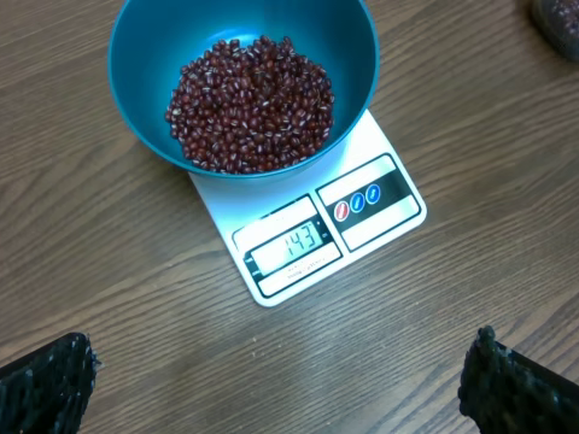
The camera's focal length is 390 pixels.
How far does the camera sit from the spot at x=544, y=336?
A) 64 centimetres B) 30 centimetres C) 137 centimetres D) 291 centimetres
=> B
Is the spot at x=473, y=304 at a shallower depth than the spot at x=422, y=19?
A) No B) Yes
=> B
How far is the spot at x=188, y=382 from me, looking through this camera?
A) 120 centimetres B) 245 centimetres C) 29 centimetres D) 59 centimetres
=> C
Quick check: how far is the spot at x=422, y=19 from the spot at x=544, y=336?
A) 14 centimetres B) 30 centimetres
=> B
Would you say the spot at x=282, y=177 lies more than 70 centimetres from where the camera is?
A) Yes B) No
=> B
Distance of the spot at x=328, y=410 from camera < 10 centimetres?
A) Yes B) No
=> B
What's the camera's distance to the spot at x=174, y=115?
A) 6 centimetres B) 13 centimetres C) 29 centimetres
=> C
